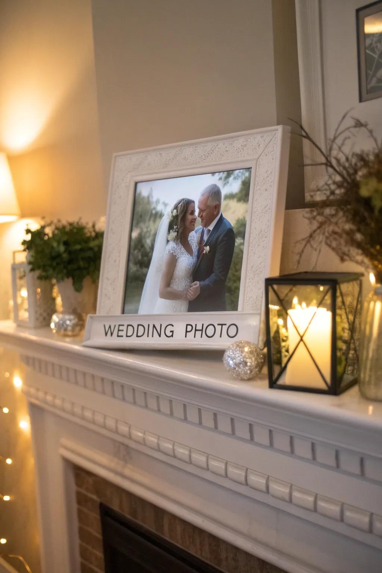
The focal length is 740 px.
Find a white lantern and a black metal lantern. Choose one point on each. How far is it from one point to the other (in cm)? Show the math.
White lantern: pixel (31, 297), depth ≈ 158.4 cm
Black metal lantern: pixel (313, 331), depth ≈ 99.8 cm
Difference across the image ≈ 50.6 cm
Depth difference = 158.4 - 99.8 = 58.6 cm
Total distance = sqrt(difference across the image^2 + depth difference^2) = sqrt(50.6^2 + 58.6^2) = 77.4 cm
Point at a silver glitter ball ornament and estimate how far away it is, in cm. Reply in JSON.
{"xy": [243, 360], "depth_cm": 106.9}
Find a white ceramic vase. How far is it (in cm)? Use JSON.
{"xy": [74, 307], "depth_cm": 150.1}
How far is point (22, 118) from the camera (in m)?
2.01
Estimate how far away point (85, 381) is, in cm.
145.0
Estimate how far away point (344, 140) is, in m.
1.10
